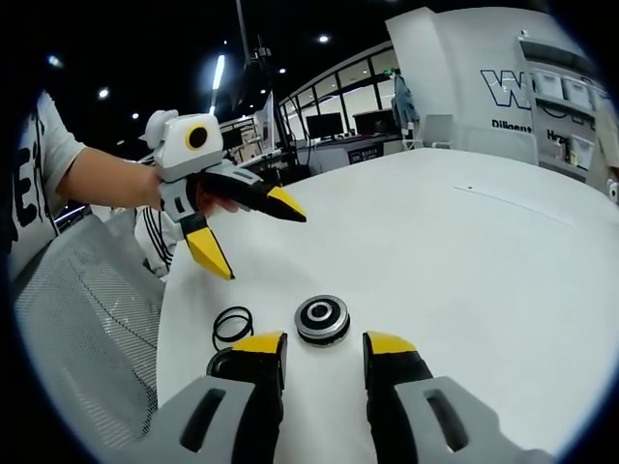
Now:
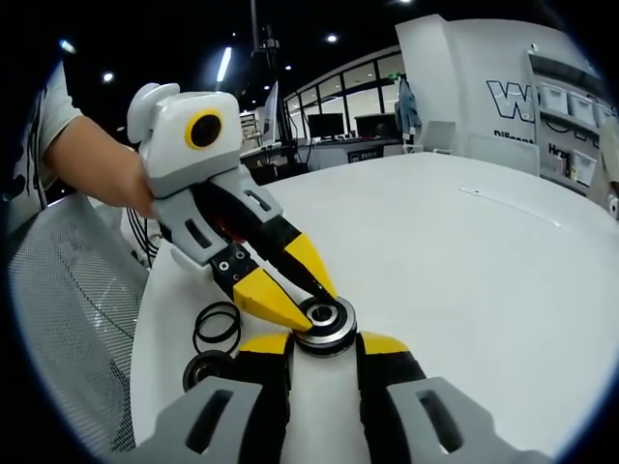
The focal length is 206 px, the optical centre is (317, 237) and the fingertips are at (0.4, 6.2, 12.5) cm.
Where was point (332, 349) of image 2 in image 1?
[329, 339]
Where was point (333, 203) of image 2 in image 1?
[332, 208]
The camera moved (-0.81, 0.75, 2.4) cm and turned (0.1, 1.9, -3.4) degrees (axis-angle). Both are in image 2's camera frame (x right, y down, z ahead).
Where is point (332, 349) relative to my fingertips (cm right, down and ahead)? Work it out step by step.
Same point in image 1: (329, 339)
Lens distortion: too large to triangulate
Depth by eye ≈ 11.1 cm
Right of the camera ≈ 0.9 cm
Down from the camera ≈ 6.8 cm
From the fingertips = (right, down, depth) - fingertips = (0.9, 6.8, 11.1) - (0.4, 6.2, 12.5) = (0.5, 0.6, -1.4) cm
Between the fingers? yes
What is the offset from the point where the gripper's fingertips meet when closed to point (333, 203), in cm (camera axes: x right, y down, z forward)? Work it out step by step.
Same point in image 1: (332, 208)
Lens distortion: small
Corrected for the turn = (332, 208) rotated by (-0.1, -1.9, 3.4) degrees = (327, 209)
Shift in x = 327 - 333 = -6 px, too small to triangulate
Depth by eye ≈ 35.9 cm
Right of the camera ≈ 2.7 cm
Down from the camera ≈ -6.1 cm
From the fingertips = (right, down, depth) - fingertips = (2.7, -6.1, 35.9) - (0.4, 6.2, 12.5) = (2.3, -12.3, 23.4) cm
Between the fingers? no
